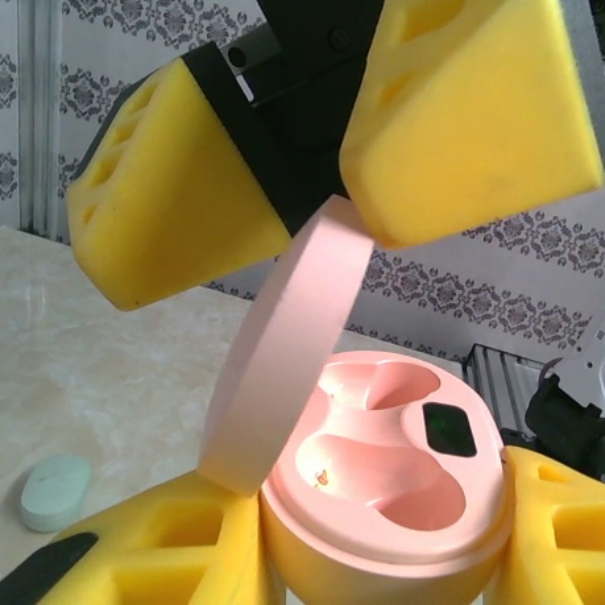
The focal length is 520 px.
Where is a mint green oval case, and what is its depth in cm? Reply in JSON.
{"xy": [56, 490], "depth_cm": 38.8}
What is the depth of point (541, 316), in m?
0.819
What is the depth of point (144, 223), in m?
0.110
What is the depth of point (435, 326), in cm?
84.2
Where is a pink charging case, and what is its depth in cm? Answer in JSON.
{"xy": [390, 488], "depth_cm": 8.4}
